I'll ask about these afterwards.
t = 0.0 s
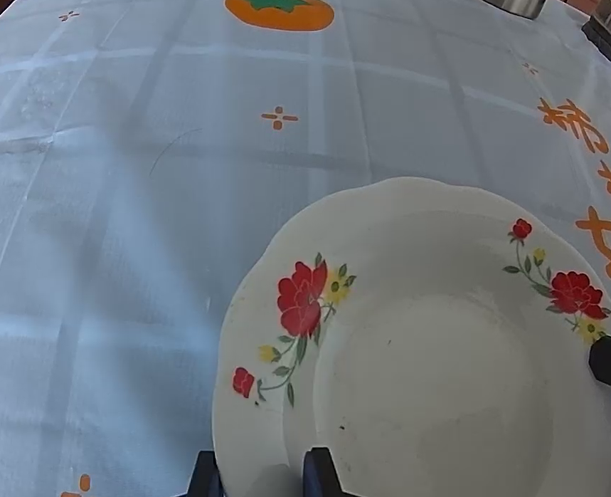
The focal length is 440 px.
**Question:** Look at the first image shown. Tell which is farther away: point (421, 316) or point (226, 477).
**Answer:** point (421, 316)

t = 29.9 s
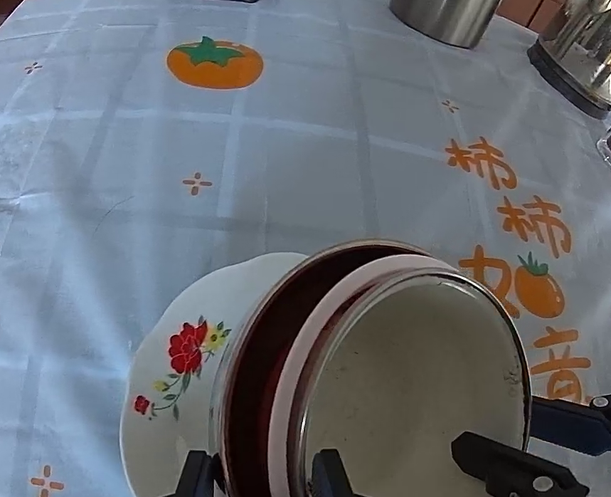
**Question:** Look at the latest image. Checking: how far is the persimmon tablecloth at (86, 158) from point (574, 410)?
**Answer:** 0.340 m

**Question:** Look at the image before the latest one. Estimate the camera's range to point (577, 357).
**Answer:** 0.160 m

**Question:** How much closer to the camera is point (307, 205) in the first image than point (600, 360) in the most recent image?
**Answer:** 0.090 m

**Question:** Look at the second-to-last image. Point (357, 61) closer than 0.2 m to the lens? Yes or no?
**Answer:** no

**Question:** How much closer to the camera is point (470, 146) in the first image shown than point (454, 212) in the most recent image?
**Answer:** 0.076 m

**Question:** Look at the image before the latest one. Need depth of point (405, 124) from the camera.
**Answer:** 0.264 m

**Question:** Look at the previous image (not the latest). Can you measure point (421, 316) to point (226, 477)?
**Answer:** 0.100 m

